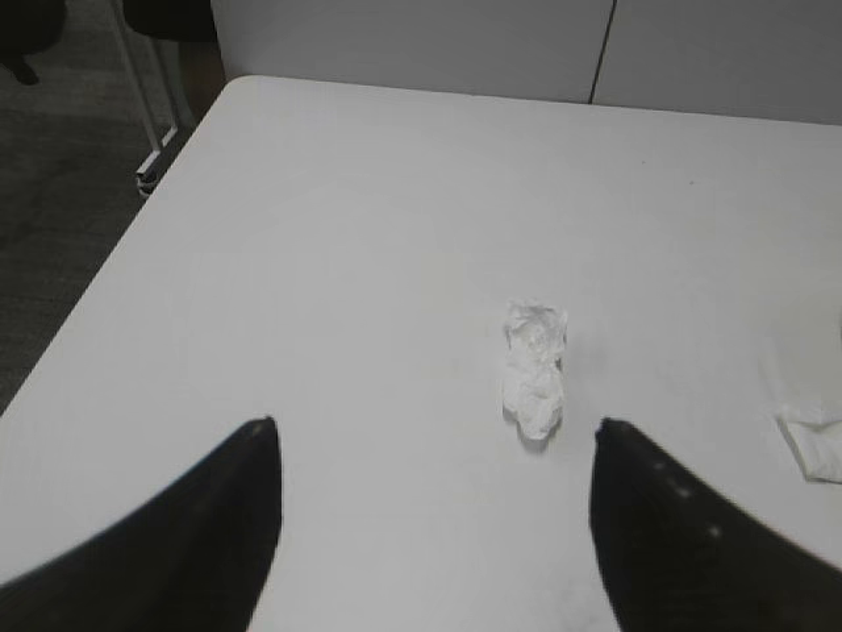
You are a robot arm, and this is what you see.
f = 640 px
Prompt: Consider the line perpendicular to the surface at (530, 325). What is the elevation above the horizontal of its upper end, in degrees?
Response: 60°

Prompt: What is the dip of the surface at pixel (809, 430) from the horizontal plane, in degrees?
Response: 5°

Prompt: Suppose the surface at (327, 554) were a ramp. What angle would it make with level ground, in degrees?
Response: 0°

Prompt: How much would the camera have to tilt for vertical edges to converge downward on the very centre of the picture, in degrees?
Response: 42°

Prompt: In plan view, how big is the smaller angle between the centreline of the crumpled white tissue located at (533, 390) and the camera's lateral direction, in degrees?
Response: 80°

